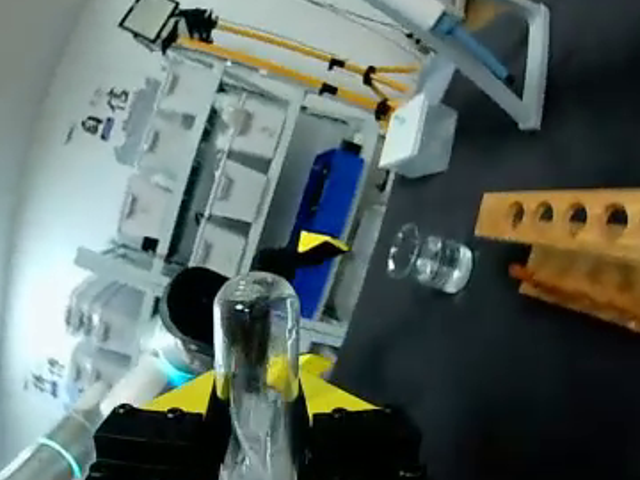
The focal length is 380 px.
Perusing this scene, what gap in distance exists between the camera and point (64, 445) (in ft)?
1.571

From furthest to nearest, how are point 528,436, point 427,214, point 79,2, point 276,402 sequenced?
point 79,2
point 427,214
point 528,436
point 276,402

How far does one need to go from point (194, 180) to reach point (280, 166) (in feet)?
2.100

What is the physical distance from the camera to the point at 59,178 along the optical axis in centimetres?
204.3

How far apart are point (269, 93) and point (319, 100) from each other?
0.345m

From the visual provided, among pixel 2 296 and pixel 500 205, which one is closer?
pixel 500 205

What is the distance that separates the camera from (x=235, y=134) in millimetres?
1670

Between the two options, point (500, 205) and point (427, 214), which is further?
point (427, 214)

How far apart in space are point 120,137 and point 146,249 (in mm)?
790

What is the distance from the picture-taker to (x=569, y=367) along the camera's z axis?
0.233 meters

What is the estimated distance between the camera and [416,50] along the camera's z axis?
2358 mm

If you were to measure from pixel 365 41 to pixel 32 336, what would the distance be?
3.205 meters

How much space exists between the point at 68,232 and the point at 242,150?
1412 mm

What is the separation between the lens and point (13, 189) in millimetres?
1908

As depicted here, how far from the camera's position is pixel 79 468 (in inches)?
18.42

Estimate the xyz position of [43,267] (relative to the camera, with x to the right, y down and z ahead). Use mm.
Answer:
(-1896, 197, 2081)

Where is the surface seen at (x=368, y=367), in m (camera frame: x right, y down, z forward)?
(0.085, 0.207, 0.589)

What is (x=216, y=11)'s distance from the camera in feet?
6.905

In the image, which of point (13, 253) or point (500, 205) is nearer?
point (500, 205)

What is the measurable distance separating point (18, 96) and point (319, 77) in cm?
194.0

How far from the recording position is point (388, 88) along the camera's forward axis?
215.1 cm

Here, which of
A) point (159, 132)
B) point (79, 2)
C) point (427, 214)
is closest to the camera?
point (427, 214)

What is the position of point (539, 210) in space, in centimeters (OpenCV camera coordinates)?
(14.9, -1.9, 22.0)
